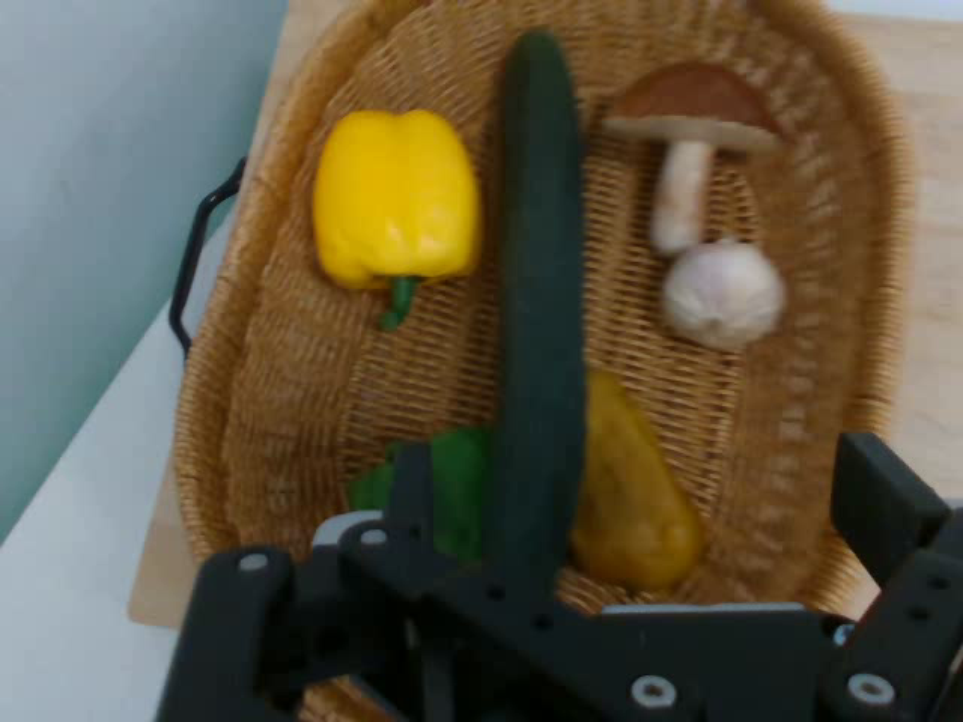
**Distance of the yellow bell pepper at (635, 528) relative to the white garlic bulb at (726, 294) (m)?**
approximately 0.108 meters

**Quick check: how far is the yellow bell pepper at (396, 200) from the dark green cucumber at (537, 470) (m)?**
approximately 0.138 meters

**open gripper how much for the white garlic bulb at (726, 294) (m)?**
approximately 0.049 meters

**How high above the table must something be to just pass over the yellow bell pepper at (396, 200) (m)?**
approximately 0.075 meters

